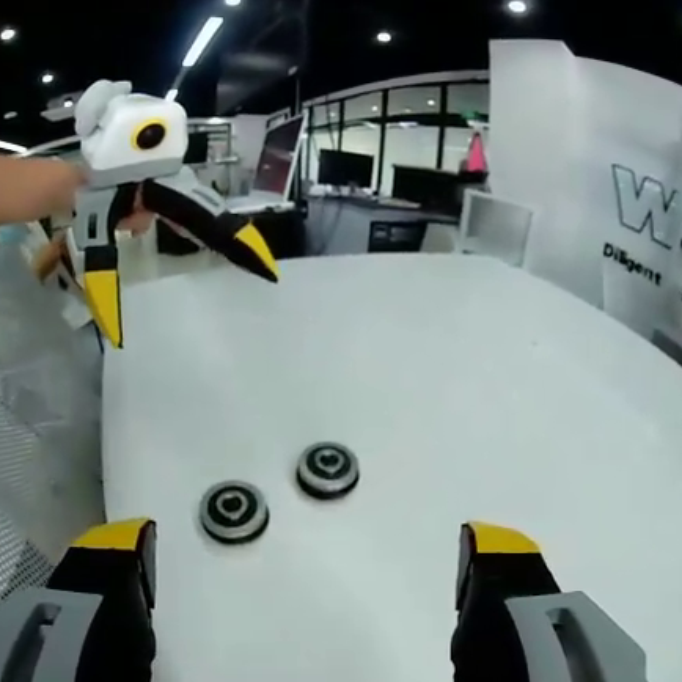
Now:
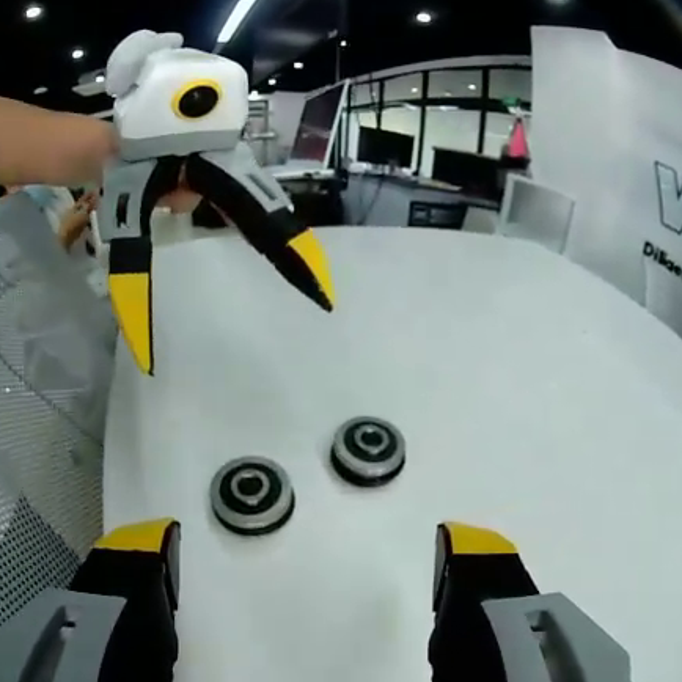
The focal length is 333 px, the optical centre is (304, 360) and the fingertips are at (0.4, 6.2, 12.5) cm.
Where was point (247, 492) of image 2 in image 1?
[230, 509]
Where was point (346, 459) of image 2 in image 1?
[308, 478]
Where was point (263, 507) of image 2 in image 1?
[243, 521]
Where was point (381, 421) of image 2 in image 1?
[338, 446]
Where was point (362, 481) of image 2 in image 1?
[323, 495]
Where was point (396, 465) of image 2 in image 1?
[351, 481]
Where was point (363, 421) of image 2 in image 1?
[323, 446]
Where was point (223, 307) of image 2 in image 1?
[194, 341]
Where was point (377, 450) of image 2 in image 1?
[334, 469]
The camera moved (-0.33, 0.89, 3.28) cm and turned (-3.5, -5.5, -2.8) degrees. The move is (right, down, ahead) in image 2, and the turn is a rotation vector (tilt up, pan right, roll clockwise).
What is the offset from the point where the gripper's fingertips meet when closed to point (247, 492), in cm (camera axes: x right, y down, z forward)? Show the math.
Match in image 1: (230, 509)
Lens distortion: too large to triangulate
Depth ≈ 15.3 cm
Right of the camera ≈ -2.8 cm
Down from the camera ≈ 6.5 cm
From the fingertips = (right, down, depth) − fingertips = (-2.8, 6.5, 15.3) − (0.4, 6.2, 12.5) = (-3.2, 0.3, 2.8) cm
Between the fingers? no
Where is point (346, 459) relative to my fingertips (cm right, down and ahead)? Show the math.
Match in image 1: (308, 478)
Lens distortion: too large to triangulate
Depth ≈ 17.6 cm
Right of the camera ≈ 2.3 cm
Down from the camera ≈ 5.4 cm
From the fingertips = (right, down, depth) − fingertips = (2.3, 5.4, 17.6) − (0.4, 6.2, 12.5) = (1.9, -0.8, 5.1) cm
Between the fingers? no
